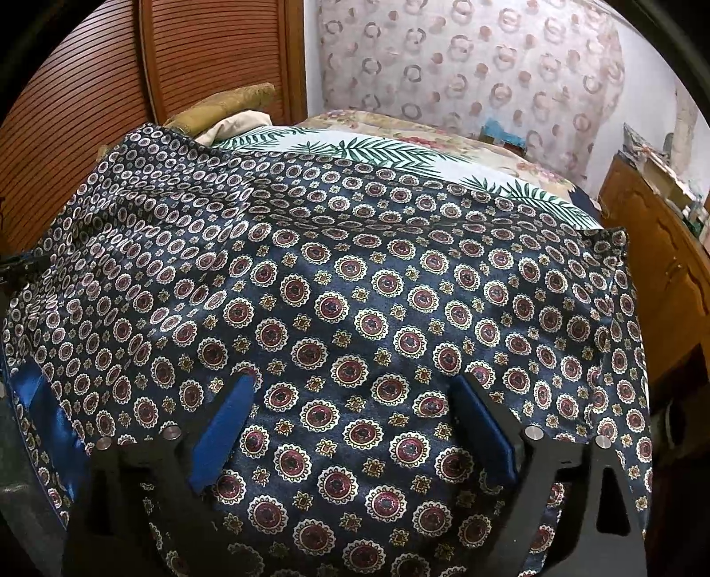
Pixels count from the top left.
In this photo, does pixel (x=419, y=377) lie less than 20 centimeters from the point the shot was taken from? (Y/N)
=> Y
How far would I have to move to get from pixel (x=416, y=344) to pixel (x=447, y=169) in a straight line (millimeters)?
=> ~217 millimeters
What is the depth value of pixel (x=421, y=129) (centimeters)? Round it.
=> ~115 centimeters
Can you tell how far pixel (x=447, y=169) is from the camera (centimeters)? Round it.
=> ~25 centimeters
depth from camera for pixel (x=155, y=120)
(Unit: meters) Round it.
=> ~0.54 meters
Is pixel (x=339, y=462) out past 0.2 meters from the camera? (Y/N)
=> N
